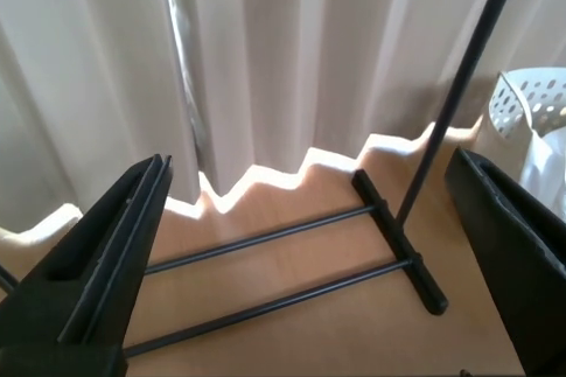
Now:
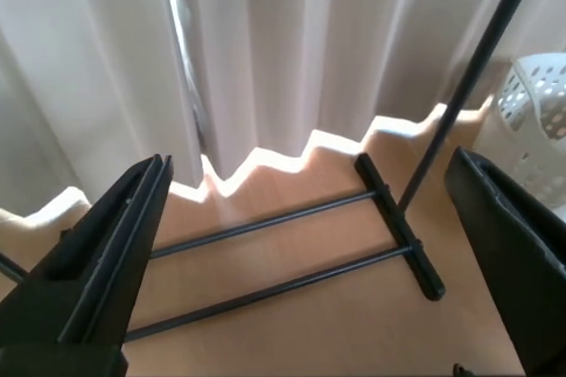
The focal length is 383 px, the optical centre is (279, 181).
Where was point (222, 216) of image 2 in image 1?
[219, 232]
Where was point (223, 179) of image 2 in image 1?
[220, 195]
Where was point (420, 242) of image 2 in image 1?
[420, 255]
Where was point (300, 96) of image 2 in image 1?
[297, 111]
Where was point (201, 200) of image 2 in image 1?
[197, 216]
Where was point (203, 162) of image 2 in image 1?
[201, 179]
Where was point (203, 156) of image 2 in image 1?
[201, 173]
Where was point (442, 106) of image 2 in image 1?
[434, 123]
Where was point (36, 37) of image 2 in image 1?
[41, 49]
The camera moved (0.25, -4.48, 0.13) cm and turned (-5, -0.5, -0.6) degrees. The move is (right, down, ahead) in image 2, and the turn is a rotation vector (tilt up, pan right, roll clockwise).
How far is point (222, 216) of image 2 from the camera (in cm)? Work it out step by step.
Match in image 1: (219, 232)
Lens distortion: small
With the camera's turn undone = (219, 232) rotated by (5, 0.5, 0.6) degrees = (223, 198)
Disparity in y = 198 − 216 = -18 px
Pixels from centre = 198 − 181 = 17 px
Depth = (focal length × move down − pixels from centre × move ahead) / disparity = (383 × (-4.48) − 17 × 0.13) / (-18) = (-1715.84 − 2.21) / (-18) = -1718.05 / (-18) = 95.4 cm
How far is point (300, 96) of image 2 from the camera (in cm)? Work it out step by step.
Match in image 1: (297, 111)
Lens distortion: small
With the camera's turn undone = (297, 111) rotated by (5, 0.5, 0.6) degrees = (302, 76)
Disparity in y = 76 − 96 = -20 px
Pixels from centre = 76 − 181 = -105 px
Depth = (focal length × move down − pixels from centre × move ahead) / disparity = (383 × (-4.48) − (-105) × 0.13) / (-20) = (-1715.84 − (-13.65)) / (-20) = -1702.19 / (-20) = 85.1 cm
